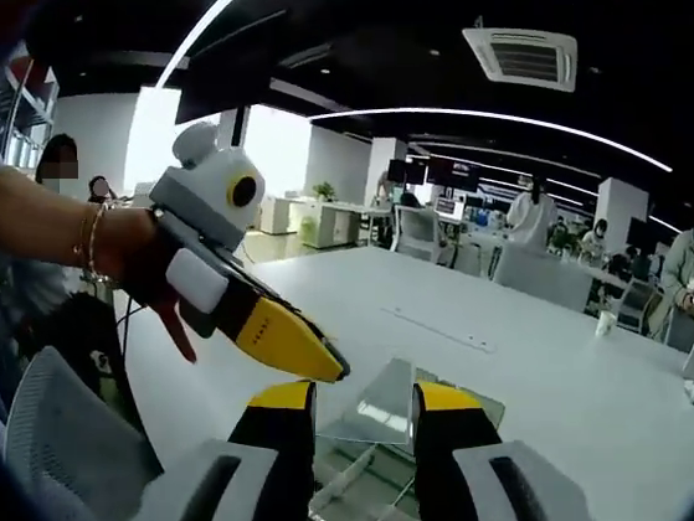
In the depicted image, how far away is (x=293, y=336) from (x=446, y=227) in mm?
3078

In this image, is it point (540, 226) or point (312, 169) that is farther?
point (312, 169)

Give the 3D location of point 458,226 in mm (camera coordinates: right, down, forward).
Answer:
(1340, -417, 2933)

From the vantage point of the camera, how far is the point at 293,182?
17.050 ft

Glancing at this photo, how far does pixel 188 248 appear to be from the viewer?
0.121m

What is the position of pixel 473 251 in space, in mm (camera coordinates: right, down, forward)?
(1309, -102, 2491)

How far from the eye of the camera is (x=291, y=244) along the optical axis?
4280mm

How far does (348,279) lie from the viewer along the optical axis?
836 mm

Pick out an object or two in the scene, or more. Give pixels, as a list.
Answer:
- bracelet (94, 251)

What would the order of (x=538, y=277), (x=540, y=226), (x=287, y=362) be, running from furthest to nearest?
(x=540, y=226) → (x=538, y=277) → (x=287, y=362)

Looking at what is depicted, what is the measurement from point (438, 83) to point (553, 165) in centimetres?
358.6

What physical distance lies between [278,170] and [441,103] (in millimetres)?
3276

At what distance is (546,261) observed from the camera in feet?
2.980

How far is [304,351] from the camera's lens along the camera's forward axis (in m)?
0.112

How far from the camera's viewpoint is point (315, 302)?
0.643m

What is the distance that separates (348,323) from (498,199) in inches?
233.61

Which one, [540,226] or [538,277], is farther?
[540,226]

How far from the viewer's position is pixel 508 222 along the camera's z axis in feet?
7.014
